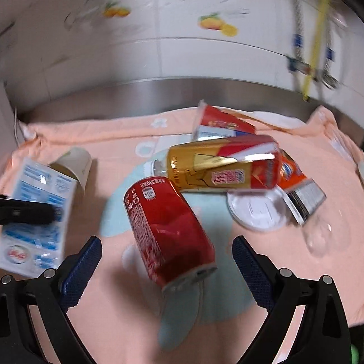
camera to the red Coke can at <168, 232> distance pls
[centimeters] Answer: 13.3
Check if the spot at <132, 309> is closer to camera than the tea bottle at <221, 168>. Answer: yes
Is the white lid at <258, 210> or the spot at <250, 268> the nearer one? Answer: spot at <250, 268>
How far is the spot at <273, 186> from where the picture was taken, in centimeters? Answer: 19.0
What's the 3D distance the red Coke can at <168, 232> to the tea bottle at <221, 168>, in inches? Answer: 3.8
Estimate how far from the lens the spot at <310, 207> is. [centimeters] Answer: 18.2
